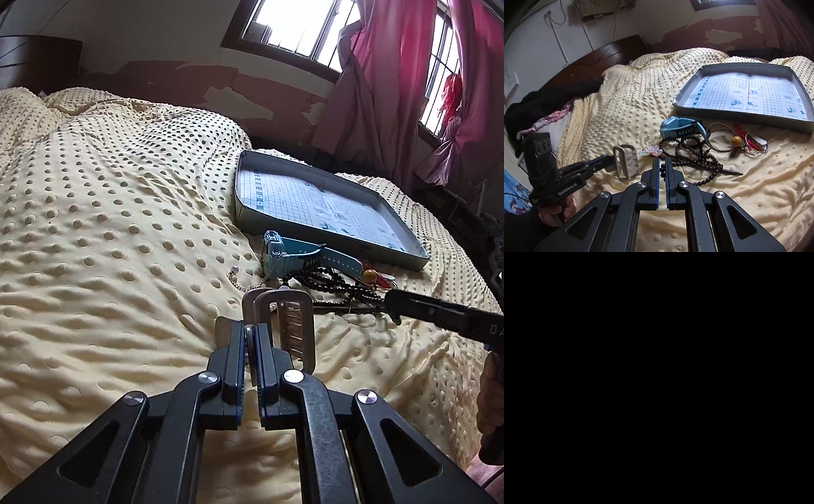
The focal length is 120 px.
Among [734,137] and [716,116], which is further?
[716,116]

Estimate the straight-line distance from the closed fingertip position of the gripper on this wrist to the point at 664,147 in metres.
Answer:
0.096

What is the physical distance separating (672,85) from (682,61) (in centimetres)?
20.4

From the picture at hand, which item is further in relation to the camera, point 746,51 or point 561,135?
point 746,51

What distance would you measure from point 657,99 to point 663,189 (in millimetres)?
264

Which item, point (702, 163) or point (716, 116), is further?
point (716, 116)

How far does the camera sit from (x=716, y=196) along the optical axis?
0.061m

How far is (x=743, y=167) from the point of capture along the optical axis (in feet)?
0.425

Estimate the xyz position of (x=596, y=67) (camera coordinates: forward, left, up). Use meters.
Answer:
(1.024, 0.676, 0.686)

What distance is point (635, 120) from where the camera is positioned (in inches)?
11.97

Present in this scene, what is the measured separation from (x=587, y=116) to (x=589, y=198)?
56.4 centimetres

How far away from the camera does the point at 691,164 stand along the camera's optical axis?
172 millimetres

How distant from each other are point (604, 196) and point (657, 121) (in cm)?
23.8

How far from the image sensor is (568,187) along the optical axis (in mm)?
105

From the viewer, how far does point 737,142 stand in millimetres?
155

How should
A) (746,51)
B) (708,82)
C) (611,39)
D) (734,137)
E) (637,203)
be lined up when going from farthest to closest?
(611,39) → (746,51) → (708,82) → (734,137) → (637,203)

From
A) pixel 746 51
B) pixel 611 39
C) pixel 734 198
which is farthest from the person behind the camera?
pixel 611 39

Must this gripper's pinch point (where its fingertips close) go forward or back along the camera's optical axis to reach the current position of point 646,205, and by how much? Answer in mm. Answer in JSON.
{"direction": "back", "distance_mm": 63}

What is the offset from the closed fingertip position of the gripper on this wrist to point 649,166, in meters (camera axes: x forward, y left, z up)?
(0.068, 0.019, -0.024)

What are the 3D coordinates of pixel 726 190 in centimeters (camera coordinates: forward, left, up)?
(11.8, -8.3, -7.3)

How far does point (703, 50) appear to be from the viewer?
0.493 meters

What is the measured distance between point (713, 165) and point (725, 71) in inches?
13.54

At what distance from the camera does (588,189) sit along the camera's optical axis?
197 mm

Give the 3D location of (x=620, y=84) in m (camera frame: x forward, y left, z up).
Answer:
(0.662, 0.238, 0.284)

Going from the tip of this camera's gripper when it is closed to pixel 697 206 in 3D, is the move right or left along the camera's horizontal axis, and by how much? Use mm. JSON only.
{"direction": "right", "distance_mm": 20}

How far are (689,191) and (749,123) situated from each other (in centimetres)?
19.0

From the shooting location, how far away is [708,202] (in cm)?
6.1
